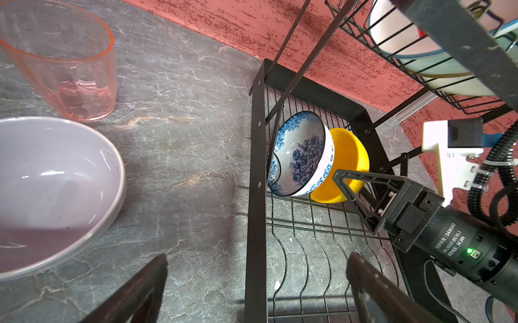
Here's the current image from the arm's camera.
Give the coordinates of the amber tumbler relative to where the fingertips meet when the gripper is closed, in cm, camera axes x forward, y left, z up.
(8.3, 17.6, 12.2)
